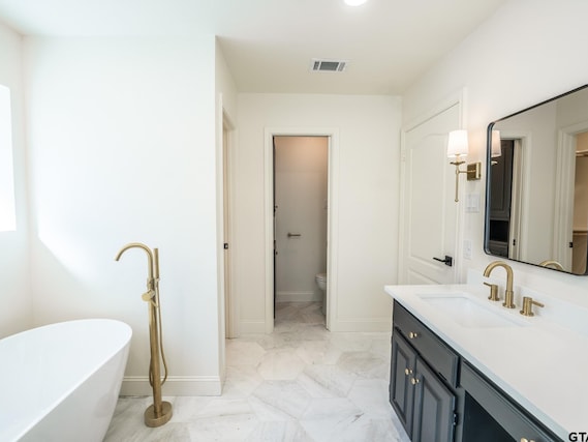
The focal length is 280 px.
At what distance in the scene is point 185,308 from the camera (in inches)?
78.3

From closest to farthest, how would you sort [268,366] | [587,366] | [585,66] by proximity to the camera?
[587,366], [585,66], [268,366]

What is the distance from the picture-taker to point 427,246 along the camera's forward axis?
2.39 metres

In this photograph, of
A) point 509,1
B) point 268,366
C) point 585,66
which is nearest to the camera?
point 585,66

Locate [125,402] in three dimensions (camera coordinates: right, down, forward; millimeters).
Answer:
(-1166, 1250, 1943)

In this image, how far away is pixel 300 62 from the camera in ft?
7.28

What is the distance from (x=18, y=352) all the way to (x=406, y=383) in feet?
7.30

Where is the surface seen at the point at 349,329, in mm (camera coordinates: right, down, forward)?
(585, 1143, 3001)

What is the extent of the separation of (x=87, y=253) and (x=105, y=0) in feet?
5.06

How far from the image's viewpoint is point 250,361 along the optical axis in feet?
8.01

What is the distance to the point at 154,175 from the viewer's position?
194 cm

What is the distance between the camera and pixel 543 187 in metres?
1.37

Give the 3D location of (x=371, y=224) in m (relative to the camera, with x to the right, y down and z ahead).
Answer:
(0.79, 0.03, 2.93)

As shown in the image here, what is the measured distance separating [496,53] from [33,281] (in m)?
3.30

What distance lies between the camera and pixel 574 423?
695 mm

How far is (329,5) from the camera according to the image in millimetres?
1589

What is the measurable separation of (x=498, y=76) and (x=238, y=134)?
2084mm

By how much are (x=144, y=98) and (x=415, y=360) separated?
229 centimetres

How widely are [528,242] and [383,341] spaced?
5.85 ft

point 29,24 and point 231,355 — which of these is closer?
point 29,24

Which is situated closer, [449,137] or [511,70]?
[511,70]

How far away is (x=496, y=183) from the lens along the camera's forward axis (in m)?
1.64

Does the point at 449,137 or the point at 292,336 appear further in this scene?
the point at 292,336
